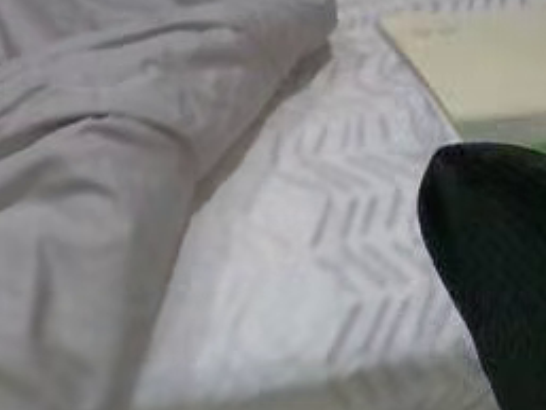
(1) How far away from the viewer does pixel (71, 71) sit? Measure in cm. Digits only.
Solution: 50.4
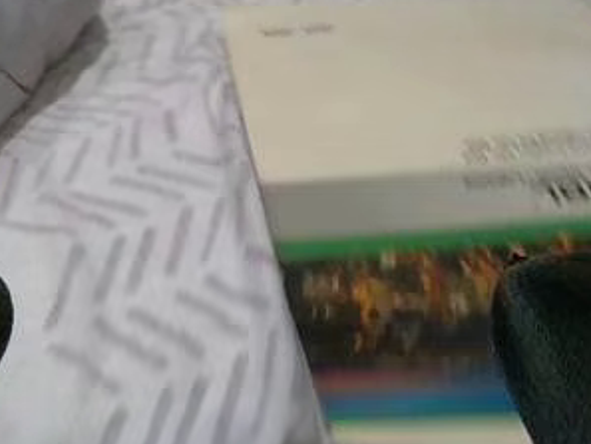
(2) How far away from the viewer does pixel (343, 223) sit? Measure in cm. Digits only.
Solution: 32.2
